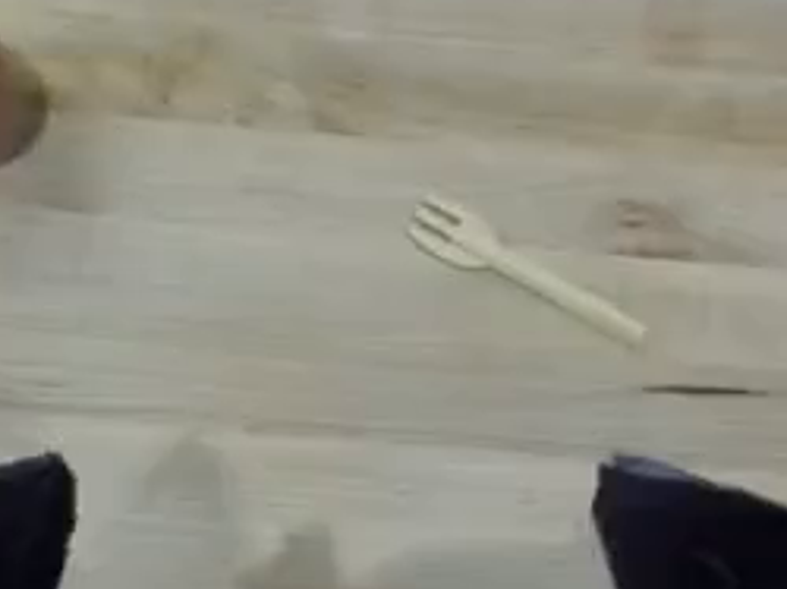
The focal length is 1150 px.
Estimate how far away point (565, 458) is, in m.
0.492
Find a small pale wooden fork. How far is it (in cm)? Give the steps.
Pixel: (451, 231)
Edge pixels: (412, 215), (646, 332)
Size in the image = sqrt((646 - 412)^2 + (332 - 215)^2) = 262 px
Physical size ≈ 11.3 cm
Depth = focal length * physical size / size in the image = 1150 * 11.3 / 262 = 49.6 cm
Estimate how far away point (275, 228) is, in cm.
50.4
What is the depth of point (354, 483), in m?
0.487
